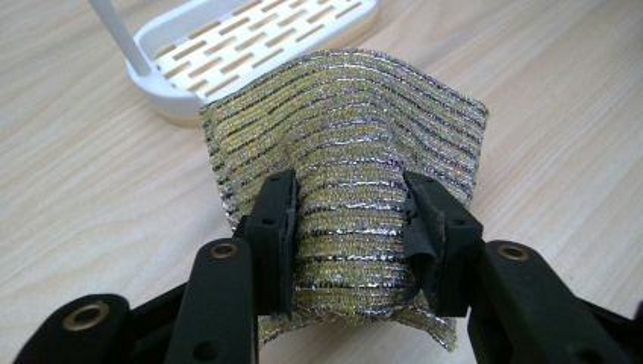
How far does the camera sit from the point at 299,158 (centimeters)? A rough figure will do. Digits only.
10

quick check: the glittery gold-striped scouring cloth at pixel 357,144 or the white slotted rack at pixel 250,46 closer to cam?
glittery gold-striped scouring cloth

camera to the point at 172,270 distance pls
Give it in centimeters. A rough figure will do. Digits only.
15

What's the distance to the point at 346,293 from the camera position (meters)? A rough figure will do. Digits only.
0.08

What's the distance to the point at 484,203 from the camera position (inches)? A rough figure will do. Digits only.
7

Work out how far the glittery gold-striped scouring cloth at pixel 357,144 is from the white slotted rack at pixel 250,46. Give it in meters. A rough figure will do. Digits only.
0.13

